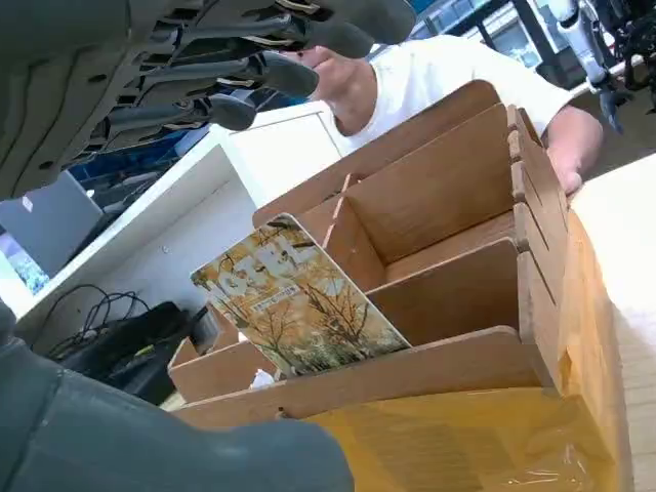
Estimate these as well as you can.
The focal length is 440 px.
1. checking depth order, the spot at pixel [240, 139] or the spot at pixel [320, 111] nearer the camera? Reply in plain English.
The spot at pixel [240, 139] is closer.
2. What's the camera's distance to the spot at pixel [555, 105]? Roughly is fine. Reply in plain English.
It's 671 mm away.
3. How far away from the viewer does the spot at pixel [581, 345] sit? Roughly is fine. Reply in plain English.
Looks like 136 mm.
4. Who's closer to the camera, the spot at pixel [505, 333] or the spot at pixel [579, 191]? Reply in plain English.
Should be the spot at pixel [505, 333].
5. Calculate the distance from the spot at pixel [505, 333] to the spot at pixel [555, 105]. Roughly is fine. Reply in plain English.
My estimate is 672 mm.
6. Give me the range from the camera to the spot at pixel [203, 414]. Roughly is fine. Reply in plain English.
Roughly 197 mm from the viewpoint.
7. need distance the spot at pixel [240, 139] to the spot at pixel [320, 111]
Roughly is fine. Reply in plain English.
Estimated: 179 mm.
